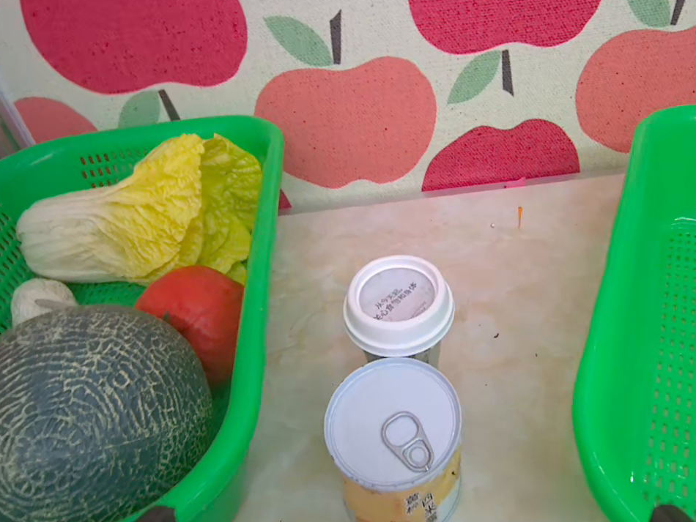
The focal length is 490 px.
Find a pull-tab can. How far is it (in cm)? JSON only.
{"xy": [395, 449], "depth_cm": 25.4}
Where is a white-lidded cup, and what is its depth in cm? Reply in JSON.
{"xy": [398, 305], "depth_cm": 31.0}
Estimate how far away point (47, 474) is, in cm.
21.5
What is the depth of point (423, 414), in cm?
26.8
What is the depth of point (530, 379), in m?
0.349
